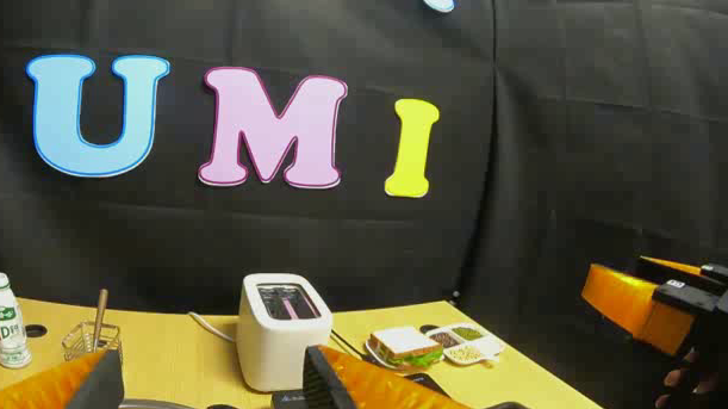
Order the small white bottle at pixel column 7, row 322 and point column 226, row 112 by distance to the camera: which is closest? Answer in a sentence. -> I'd say the small white bottle at pixel column 7, row 322.
Check: the yellow wooden desk at pixel column 176, row 363 nearer than 1.4 m to camera? Yes or no? -> Yes
how far away is the white toaster at pixel column 280, row 329 from the camera in this shot
Tell me briefly. -> 0.53 m, roughly.
Which sits closer to the camera, the sandwich at pixel column 405, row 346 or point column 492, row 56, in this frame? Tell me briefly. -> Going with the sandwich at pixel column 405, row 346.
Work out how far point column 462, row 146 is from the camera's viewpoint. Tell me briefly. -> Estimated at 1.15 m.
What depth would a depth sensor at the camera report for point column 111, row 339? Tell me briefly. -> Depth: 0.52 m.
How far back from the lens is point column 110, row 150? Answer in a sentence. -> That's 0.71 m.
Tell me the distance between the white toaster at pixel column 280, row 329 and the small white bottle at pixel column 7, row 322. Tell me briefly. -> Straight line: 0.43 m.
